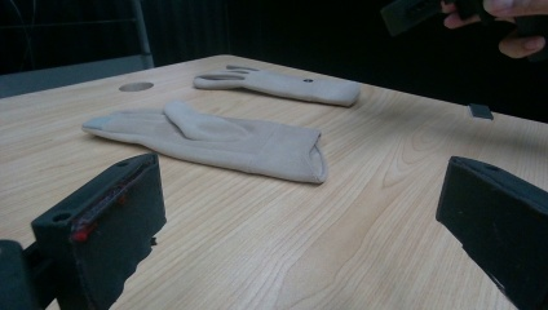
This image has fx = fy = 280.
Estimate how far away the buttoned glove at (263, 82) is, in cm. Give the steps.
Real size ≈ 24.1 cm
Opposite edges: (197, 74), (358, 94)
Size in pixels = sqrt((358 - 197)^2 + (94 - 74)^2) = 162 px
Depth = focal length * real size / size in pixels = 280 * 24.1 / 162 = 41.7 cm
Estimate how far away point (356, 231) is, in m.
0.178
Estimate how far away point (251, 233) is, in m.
0.177
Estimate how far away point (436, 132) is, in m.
0.299
